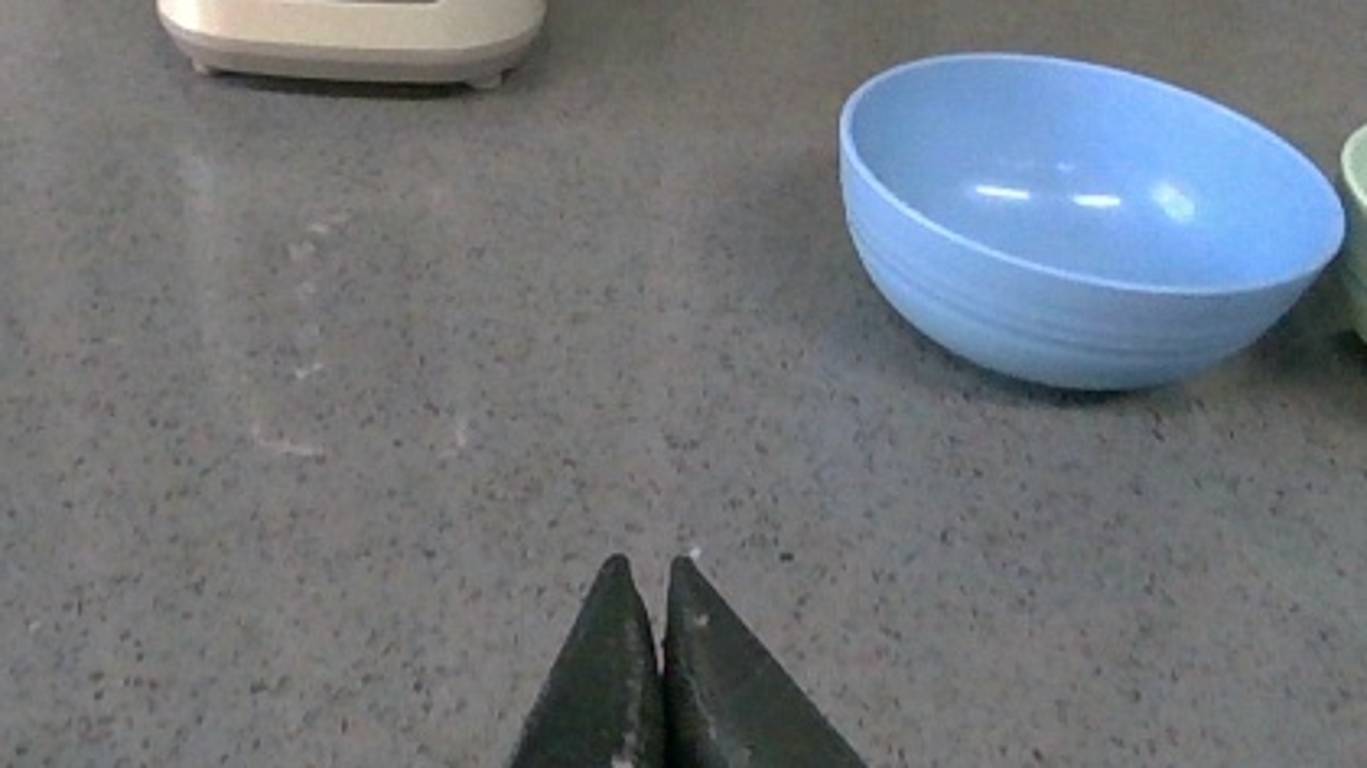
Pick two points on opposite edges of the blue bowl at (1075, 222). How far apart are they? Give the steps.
Actual span: about 11.4 cm
Edge pixels: (842, 168), (1306, 284)
Span in pixels = sqrt((1306 - 842)^2 + (284 - 168)^2) = 478 px
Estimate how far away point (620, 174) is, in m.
0.457
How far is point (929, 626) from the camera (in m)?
0.289
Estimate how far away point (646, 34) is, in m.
0.565
